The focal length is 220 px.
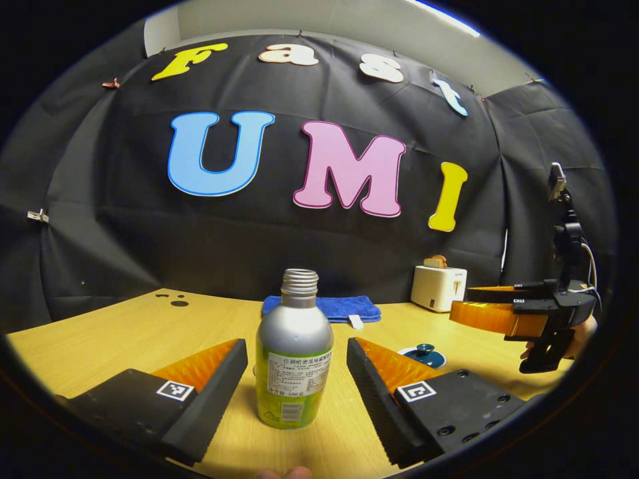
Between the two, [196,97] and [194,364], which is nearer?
[194,364]

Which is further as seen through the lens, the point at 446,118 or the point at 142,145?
the point at 446,118

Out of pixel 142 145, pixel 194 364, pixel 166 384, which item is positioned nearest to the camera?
pixel 166 384

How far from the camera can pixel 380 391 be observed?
0.262 feet

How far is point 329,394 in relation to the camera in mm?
207

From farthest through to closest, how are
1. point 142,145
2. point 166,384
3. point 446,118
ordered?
point 446,118 > point 142,145 > point 166,384

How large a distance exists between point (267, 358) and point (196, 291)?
538 mm

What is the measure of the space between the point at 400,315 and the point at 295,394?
1.711ft

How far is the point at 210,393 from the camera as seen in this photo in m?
0.068

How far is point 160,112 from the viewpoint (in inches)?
17.75

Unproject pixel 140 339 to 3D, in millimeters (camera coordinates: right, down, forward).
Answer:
(-312, 204, 235)

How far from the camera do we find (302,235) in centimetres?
59.1

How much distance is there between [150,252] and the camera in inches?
19.50

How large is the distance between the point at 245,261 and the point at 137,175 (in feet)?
1.590

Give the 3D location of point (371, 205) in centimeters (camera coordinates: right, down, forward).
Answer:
(15.2, -11.3, 60.2)

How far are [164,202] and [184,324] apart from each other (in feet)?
1.303

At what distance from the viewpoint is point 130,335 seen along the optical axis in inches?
9.15

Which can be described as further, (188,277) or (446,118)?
(446,118)

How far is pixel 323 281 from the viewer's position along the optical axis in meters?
0.621

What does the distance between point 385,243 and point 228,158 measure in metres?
0.544

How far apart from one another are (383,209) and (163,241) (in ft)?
2.186

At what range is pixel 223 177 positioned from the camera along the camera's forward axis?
509 mm

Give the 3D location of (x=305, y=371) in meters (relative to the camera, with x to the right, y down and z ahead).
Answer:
(-0.008, 0.113, 0.131)
